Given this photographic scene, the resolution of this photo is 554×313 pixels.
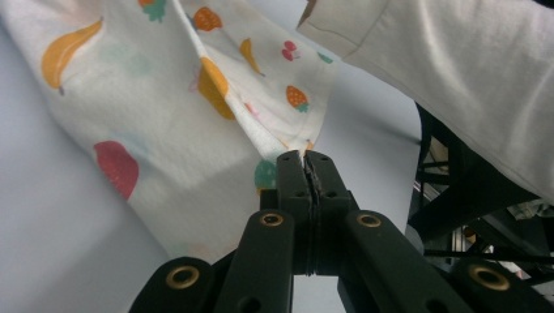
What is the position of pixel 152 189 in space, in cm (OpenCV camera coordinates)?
(-6.4, 1.7, 14.5)

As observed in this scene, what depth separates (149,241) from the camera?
0.486ft

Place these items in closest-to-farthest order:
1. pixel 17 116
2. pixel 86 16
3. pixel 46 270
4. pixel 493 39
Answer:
1. pixel 46 270
2. pixel 17 116
3. pixel 86 16
4. pixel 493 39

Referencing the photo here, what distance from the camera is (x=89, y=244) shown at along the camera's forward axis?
0.448 feet

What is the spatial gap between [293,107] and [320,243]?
18.7 centimetres

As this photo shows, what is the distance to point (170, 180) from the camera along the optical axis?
145 millimetres

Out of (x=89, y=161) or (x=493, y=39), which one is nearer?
(x=89, y=161)

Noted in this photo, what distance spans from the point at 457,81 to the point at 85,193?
10.15 inches

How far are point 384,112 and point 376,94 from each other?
2.6 cm

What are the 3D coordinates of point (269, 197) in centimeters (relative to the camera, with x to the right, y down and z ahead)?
(-0.2, 1.3, 9.2)

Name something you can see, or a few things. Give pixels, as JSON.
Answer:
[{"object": "fruit-print cloth", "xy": [162, 131]}]

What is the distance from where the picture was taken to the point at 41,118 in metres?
0.15

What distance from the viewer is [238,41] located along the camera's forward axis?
0.866 feet

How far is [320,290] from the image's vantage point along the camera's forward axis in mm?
185

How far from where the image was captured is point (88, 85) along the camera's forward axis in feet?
0.52

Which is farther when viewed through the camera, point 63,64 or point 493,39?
point 493,39

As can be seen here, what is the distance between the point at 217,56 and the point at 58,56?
10.9 centimetres

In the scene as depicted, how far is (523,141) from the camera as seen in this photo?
0.22 m
